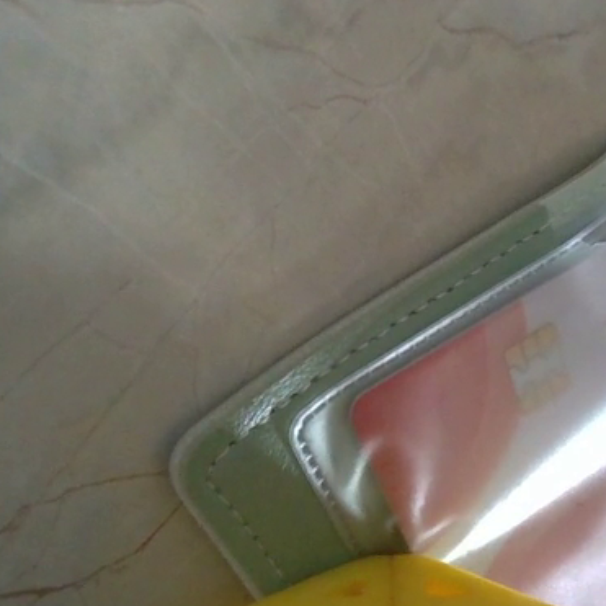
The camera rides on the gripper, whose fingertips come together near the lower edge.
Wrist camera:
Input: I need to center on the card holder at column 271, row 513. Shift left or right?
Output: I'd say left.
Input: End effector frame, image vertical: up or down toward the card holder at column 271, row 513?
Output: Up, in the camera frame.
Input: How far from the camera would you say the card holder at column 271, row 513 is? Roughly is fine.
Output: I'd estimate 3 inches.
